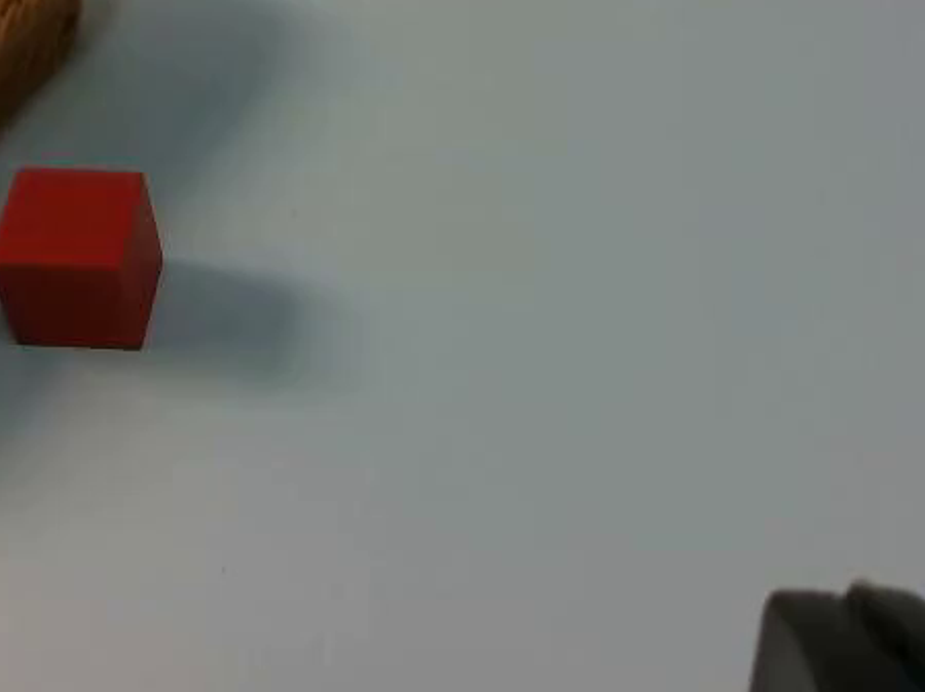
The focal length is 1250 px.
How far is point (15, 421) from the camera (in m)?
0.47
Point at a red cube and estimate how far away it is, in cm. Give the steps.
Pixel: (75, 257)
Endpoints: (70, 346), (79, 172)
Apparent span = sqrt((79 - 70)**2 + (346 - 172)**2) = 174 px
True span ~ 6.7 cm
Depth = focal length * true span / apparent span = 1250 * 6.7 / 174 = 48.1 cm
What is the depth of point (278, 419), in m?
0.47
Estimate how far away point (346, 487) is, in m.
0.45
